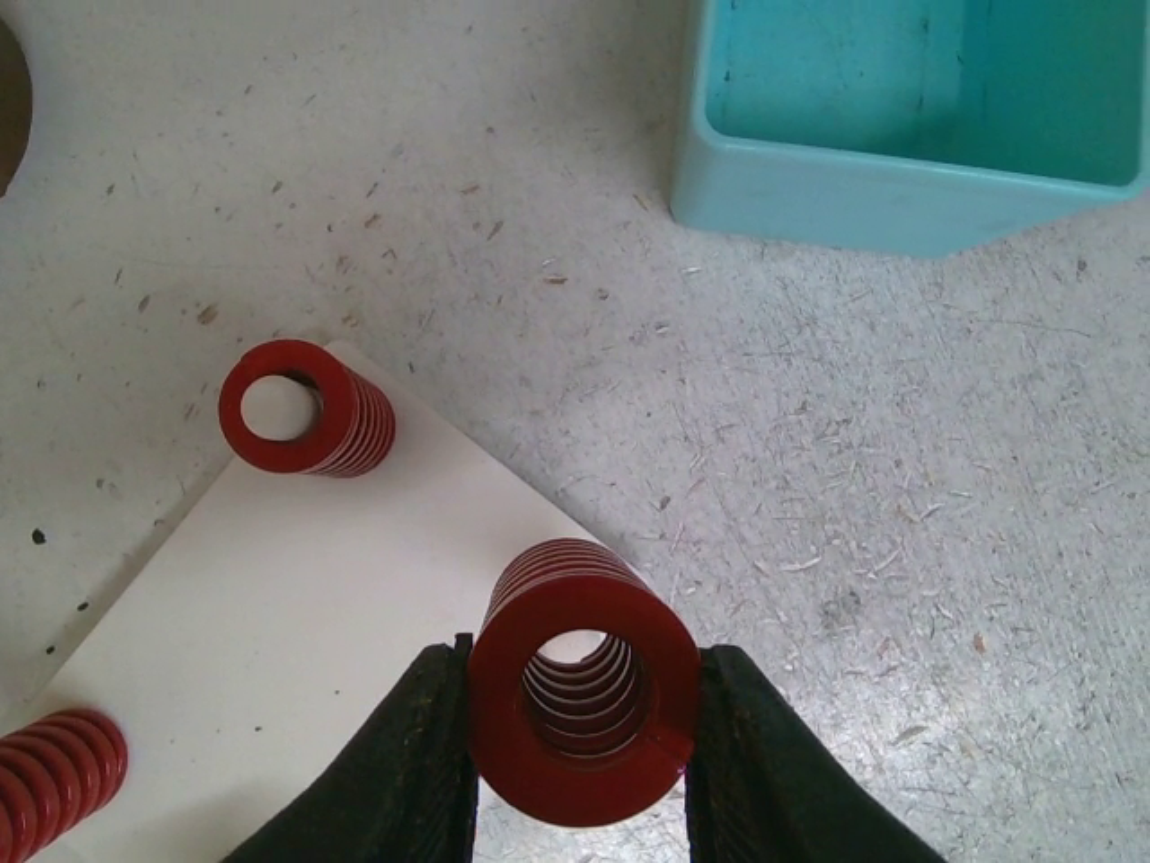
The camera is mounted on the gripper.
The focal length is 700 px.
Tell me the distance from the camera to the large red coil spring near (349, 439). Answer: 0.160 metres
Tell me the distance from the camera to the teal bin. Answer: 0.233 metres
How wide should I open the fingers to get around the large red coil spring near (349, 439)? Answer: 0.029 metres
